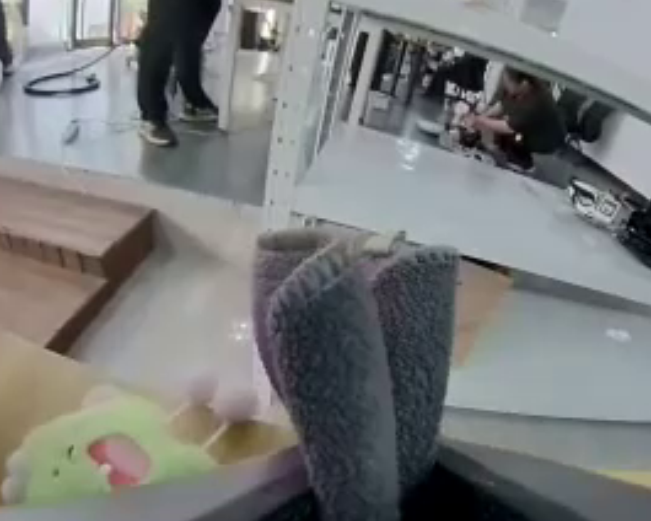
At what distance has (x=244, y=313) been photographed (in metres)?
1.33

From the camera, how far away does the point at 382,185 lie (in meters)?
0.78

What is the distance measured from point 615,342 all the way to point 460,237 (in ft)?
3.61

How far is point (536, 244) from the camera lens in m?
0.71

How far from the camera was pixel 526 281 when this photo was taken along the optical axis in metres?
1.46

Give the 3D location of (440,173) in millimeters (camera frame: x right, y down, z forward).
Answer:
(302, -234, 935)

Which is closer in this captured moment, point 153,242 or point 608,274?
point 608,274

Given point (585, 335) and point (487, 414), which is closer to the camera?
point (487, 414)

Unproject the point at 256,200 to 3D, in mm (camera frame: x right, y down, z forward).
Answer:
(-270, -232, 1446)

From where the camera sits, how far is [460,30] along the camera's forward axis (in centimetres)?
47.9

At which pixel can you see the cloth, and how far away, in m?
(359, 342), 0.071 m

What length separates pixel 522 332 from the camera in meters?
1.18

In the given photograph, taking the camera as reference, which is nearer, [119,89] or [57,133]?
[57,133]

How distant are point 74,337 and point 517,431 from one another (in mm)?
1428

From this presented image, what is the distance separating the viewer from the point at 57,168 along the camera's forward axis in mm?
1448

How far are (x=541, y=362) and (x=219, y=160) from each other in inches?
61.99

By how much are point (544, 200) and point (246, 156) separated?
1.36 m

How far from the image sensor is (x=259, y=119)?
229.6 centimetres

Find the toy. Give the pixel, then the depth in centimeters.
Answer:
[101, 448], 15.3 centimeters
